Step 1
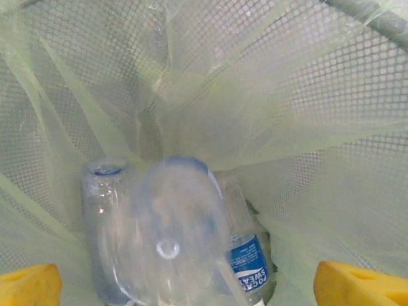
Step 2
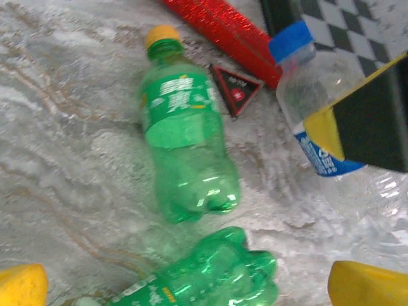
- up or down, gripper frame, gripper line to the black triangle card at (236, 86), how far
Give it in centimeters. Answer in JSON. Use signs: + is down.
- {"down_cm": -2.6}
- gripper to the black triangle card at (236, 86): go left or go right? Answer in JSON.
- {"value": "right"}
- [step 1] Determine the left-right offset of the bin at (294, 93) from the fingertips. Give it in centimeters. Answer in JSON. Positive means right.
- {"right_cm": 6.1}
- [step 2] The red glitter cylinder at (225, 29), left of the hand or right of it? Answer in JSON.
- {"value": "right"}
